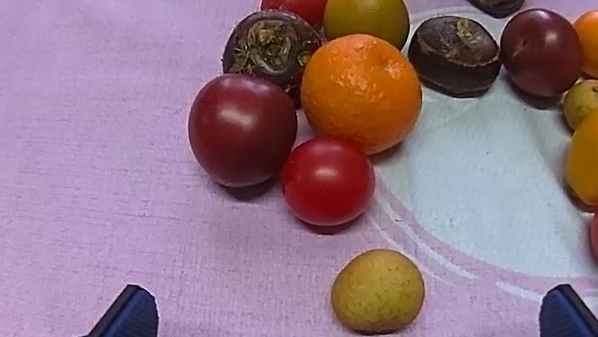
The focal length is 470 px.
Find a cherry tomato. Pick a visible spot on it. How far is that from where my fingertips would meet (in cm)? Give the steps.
Where the fingertips would meet: pixel (346, 283), depth ≈ 13.1 cm
Cherry tomato: pixel (326, 176), depth ≈ 14.9 cm
Forward = object depth - fingertip depth = 14.9 - 13.1 = 1.8 cm
Right of the fingertips ≈ -0.7 cm
Down from the fingertips ≈ -3.0 cm
Distance = √(forward² + right² + down²) = √(1.8² + (-0.7)² + (-3.0)²) = 3.6 cm
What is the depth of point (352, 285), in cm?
13.4
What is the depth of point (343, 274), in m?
0.138
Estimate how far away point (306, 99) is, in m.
0.166
